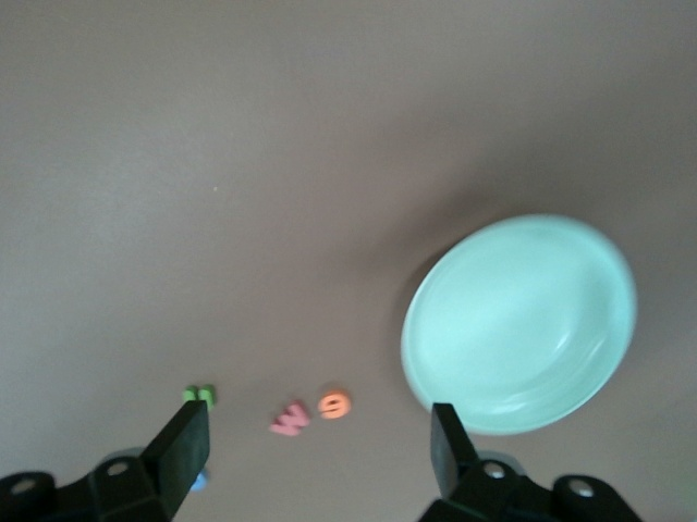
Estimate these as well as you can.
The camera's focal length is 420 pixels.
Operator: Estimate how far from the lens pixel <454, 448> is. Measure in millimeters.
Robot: I'd say 119 mm.
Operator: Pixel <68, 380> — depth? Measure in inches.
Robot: 14.5 in or so.
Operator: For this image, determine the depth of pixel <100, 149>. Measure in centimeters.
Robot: The camera is 31.3 cm from pixel <100, 149>.
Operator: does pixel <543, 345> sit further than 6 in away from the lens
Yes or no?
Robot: yes
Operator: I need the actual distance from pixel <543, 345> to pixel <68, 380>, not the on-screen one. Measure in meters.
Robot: Around 0.425 m, point to point.
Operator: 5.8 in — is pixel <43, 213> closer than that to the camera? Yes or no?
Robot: no
